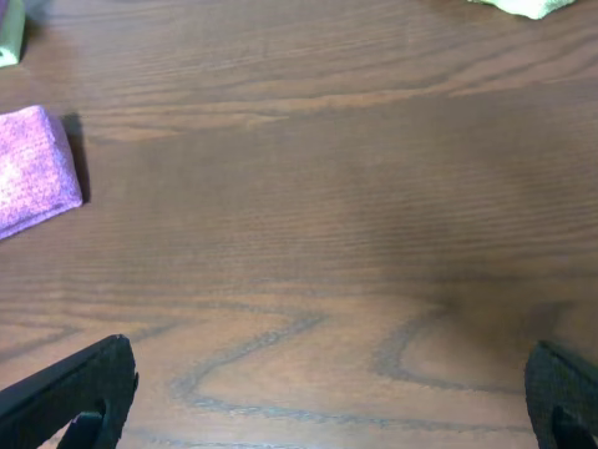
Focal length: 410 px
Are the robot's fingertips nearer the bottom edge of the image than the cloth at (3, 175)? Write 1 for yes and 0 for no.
1.
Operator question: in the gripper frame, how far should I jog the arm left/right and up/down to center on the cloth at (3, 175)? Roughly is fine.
Move 29 centimeters left and 4 centimeters down.
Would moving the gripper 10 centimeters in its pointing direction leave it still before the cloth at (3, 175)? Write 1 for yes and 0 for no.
1
